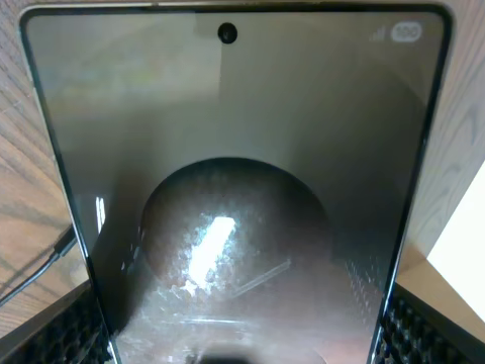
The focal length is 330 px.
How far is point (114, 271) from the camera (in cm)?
8.8
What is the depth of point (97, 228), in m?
0.083
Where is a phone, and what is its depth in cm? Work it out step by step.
Location: (239, 114)
Edges: (62, 182), (415, 184)
Apparent span = sqrt((415 - 62)^2 + (184 - 182)^2) = 353 px
Real span ≈ 8.3 cm
Distance from the camera = focal length * real span / apparent span = 330 * 8.3 / 353 = 7.8 cm
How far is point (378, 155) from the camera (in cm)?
7.4
